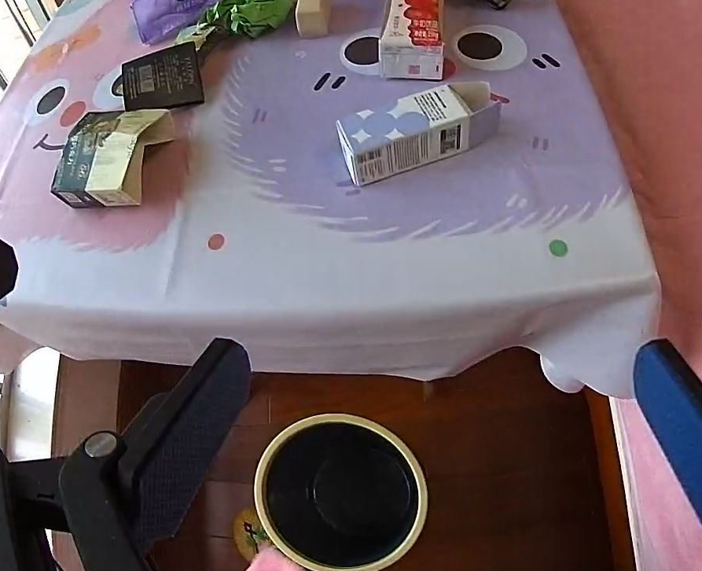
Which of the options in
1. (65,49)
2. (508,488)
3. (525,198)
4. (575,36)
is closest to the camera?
(525,198)

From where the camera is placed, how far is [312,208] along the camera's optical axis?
1.139 feet

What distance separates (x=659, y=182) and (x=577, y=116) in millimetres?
211

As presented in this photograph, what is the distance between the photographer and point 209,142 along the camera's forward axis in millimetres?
385

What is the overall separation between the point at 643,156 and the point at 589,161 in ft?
0.760

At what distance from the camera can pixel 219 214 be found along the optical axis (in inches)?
14.07

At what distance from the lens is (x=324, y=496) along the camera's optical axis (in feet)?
2.443

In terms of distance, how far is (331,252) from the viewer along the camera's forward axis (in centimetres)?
33.2

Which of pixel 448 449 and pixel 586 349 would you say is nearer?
pixel 586 349

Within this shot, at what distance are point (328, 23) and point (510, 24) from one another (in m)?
0.182

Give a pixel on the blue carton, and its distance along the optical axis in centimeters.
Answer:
(415, 143), 32.1 centimeters

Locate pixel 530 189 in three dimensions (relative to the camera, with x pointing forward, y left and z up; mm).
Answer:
(328, -130, 69)

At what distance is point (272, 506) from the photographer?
61.3 centimetres

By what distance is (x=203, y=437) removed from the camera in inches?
3.88

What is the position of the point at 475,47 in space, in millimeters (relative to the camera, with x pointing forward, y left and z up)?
(393, -109, 218)

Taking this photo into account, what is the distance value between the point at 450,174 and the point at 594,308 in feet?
0.468

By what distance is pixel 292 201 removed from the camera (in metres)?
0.352

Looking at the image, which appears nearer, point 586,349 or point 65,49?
point 586,349
